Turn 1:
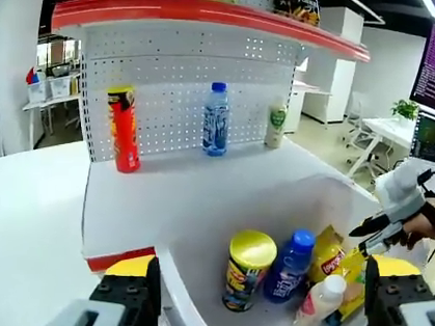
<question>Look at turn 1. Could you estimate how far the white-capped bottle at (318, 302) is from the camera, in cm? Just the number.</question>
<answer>27.4</answer>
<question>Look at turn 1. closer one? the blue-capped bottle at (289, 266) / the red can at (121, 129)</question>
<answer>blue-capped bottle</answer>
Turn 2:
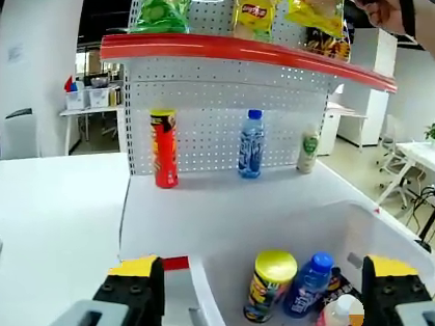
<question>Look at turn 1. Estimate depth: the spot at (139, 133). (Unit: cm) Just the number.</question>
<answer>60.7</answer>
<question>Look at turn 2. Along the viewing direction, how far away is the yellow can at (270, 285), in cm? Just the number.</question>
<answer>30.6</answer>
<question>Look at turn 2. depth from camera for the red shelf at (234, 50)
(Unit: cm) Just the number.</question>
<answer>31.8</answer>
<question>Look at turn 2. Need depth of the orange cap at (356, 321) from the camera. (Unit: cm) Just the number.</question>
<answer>31.3</answer>
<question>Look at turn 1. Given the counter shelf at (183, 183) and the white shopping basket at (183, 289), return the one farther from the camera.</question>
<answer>counter shelf</answer>
